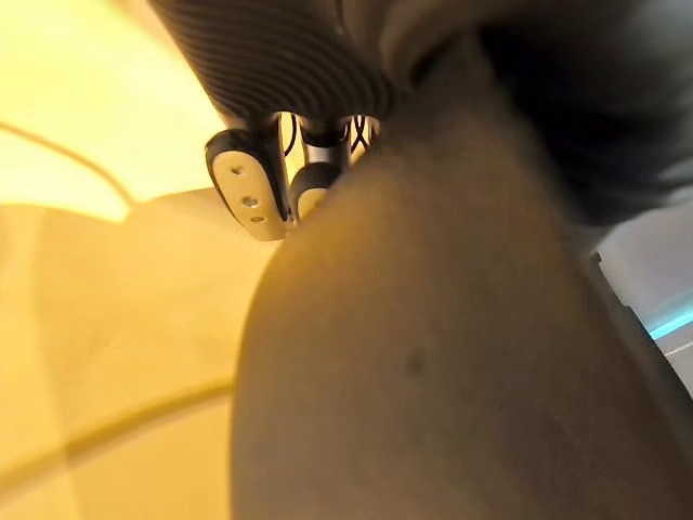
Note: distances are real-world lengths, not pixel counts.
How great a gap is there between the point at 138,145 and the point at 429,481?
176 millimetres

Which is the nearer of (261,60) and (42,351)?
(261,60)

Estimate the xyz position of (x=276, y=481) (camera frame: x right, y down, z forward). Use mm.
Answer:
(-16, 44, 68)

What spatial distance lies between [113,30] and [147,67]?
0.02m

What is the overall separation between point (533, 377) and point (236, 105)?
0.269 ft

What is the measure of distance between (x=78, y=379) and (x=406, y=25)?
0.18 meters

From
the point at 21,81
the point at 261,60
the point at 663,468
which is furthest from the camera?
the point at 21,81

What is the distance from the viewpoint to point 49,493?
12.8 cm

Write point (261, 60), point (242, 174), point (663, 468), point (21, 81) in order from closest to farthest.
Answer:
point (663, 468)
point (261, 60)
point (242, 174)
point (21, 81)

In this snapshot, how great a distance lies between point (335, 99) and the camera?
73 mm

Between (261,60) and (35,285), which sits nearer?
(261,60)

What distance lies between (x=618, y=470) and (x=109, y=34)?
22.2 centimetres

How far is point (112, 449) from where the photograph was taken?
14.3 centimetres

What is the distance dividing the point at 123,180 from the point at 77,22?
0.221ft

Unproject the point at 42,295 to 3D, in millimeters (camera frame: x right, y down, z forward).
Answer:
(-125, 11, 130)

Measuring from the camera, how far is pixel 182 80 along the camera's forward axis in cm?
16.8

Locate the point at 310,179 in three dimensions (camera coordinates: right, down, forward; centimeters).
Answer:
(-1.4, -2.8, 10.2)

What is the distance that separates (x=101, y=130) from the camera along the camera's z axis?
0.463 ft

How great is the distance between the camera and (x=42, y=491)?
0.13 m

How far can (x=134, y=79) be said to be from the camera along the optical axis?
0.15 m

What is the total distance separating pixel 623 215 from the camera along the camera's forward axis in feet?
0.20

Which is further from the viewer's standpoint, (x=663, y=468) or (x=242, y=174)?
(x=242, y=174)

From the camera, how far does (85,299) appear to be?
0.14 meters
